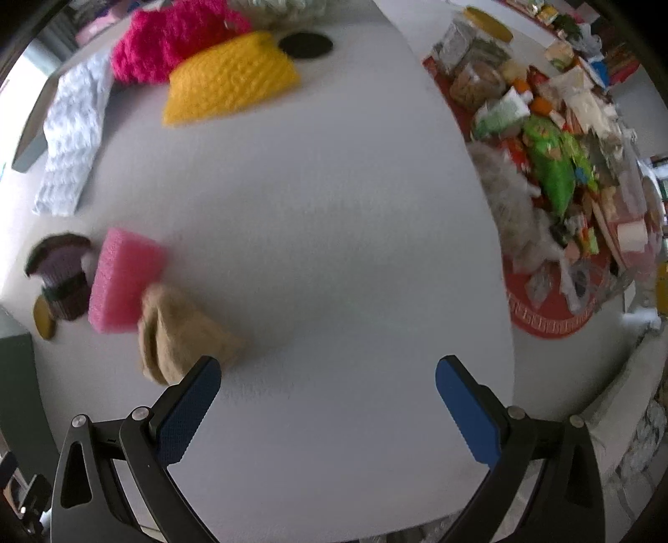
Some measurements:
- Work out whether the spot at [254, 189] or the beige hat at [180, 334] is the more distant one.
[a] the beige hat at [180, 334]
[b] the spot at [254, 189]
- b
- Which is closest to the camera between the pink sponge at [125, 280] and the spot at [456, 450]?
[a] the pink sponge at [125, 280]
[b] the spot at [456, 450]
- a
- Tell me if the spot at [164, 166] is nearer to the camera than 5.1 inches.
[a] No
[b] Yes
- a
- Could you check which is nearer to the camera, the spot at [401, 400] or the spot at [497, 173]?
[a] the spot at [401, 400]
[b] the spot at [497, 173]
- a
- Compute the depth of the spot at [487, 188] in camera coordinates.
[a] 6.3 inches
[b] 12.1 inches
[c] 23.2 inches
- b
